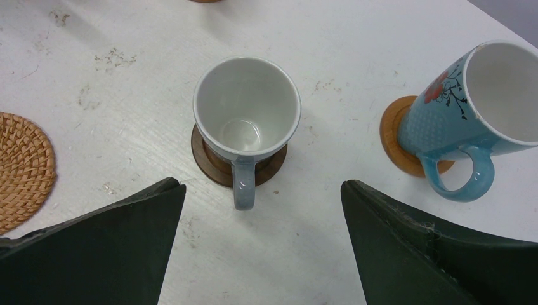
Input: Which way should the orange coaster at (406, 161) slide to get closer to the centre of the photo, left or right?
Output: left
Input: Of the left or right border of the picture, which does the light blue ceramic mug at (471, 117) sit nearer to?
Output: right
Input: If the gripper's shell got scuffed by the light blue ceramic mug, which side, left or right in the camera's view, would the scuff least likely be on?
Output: left
